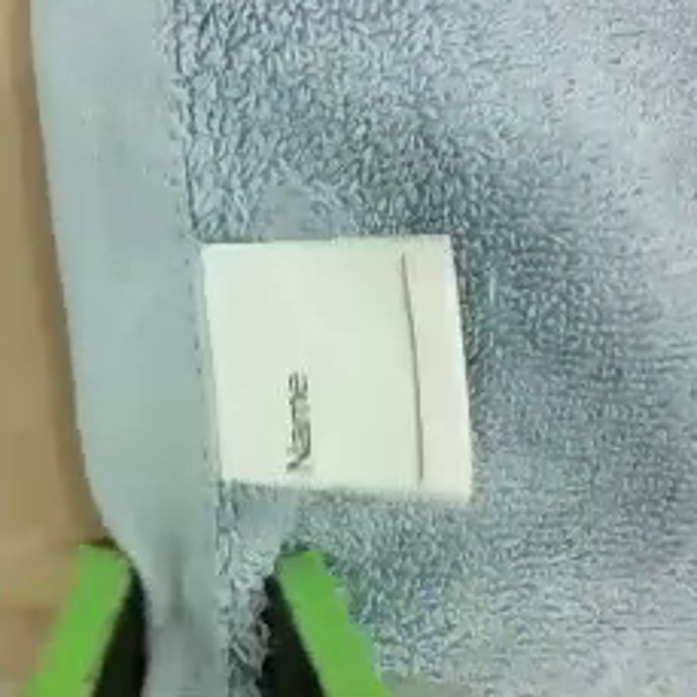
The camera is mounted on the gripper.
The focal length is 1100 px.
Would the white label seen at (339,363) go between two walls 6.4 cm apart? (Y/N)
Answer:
Y.
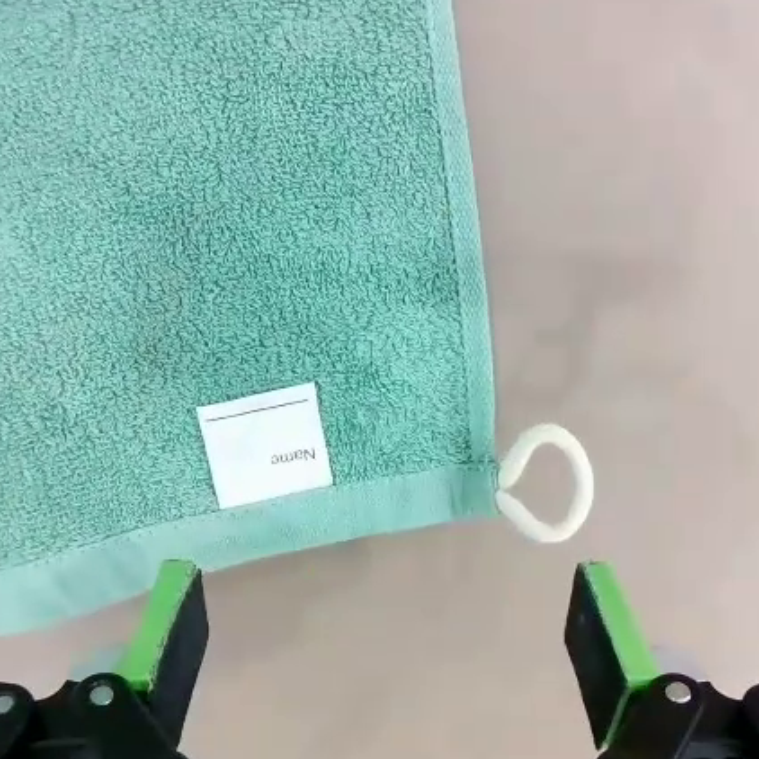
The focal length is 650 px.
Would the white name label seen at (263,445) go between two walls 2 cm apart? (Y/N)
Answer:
N.
